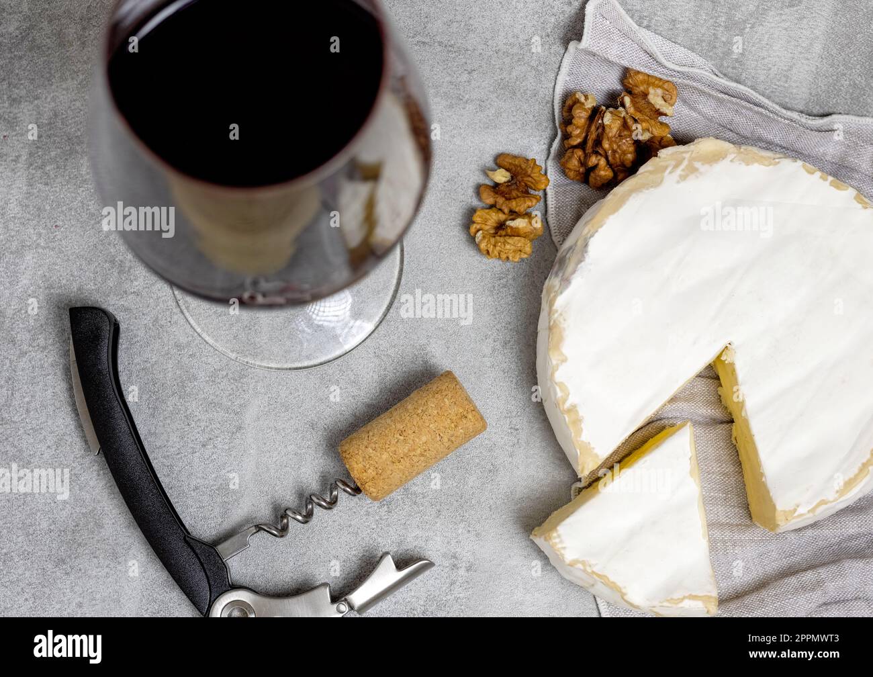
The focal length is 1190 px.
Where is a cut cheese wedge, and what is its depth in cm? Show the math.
Position in the image: (639, 533)
Edge pixels: (614, 603), (681, 424)
Span in the image = √((681 − 614)² + (603 − 424)²) = 191 px
True span ≈ 6.0 cm
Depth = focal length × true span / span in the image = 1190 × 6.0 / 191 = 37.4 cm
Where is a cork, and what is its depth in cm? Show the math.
Position in the image: (411, 436)
Edge pixels: (352, 476), (469, 397)
Span in the image = √((469 − 352)² + (476 − 397)²) = 141 px
True span ≈ 4.4 cm
Depth = focal length × true span / span in the image = 1190 × 4.4 / 141 = 37.1 cm
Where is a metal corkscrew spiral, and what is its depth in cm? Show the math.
Position in the image: (287, 517)
Edge pixels: (219, 552), (355, 484)
Span in the image = √((355 − 219)² + (552 − 484)²) = 152 px
True span ≈ 4.9 cm
Depth = focal length × true span / span in the image = 1190 × 4.9 / 152 = 38.4 cm
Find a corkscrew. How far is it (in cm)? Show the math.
Position in the image: (164, 517)
Edge pixels: (70, 365), (334, 616)
Span in the image = √((334 − 70)² + (616 − 365)²) = 364 px
True span ≈ 11.5 cm
Depth = focal length × true span / span in the image = 1190 × 11.5 / 364 = 37.6 cm
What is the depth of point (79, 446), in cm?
38.7
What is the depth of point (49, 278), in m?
0.388
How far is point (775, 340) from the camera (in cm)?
37.9
